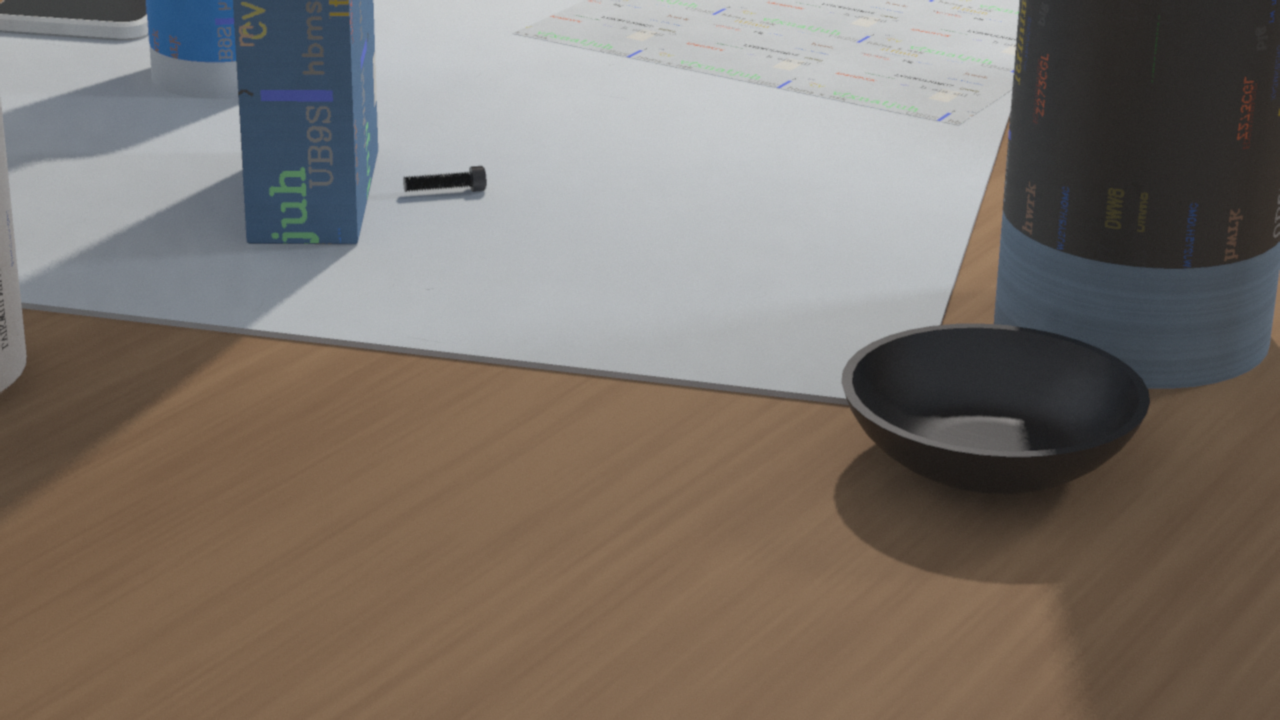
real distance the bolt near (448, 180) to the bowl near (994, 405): 25cm.
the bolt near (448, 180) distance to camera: 90cm.
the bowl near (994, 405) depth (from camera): 75cm.
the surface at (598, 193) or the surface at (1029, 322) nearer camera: The surface at (1029, 322).
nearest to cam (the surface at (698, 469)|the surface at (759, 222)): The surface at (698, 469).
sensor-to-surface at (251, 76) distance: 84cm.
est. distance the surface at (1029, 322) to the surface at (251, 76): 27cm.
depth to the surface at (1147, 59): 73cm.
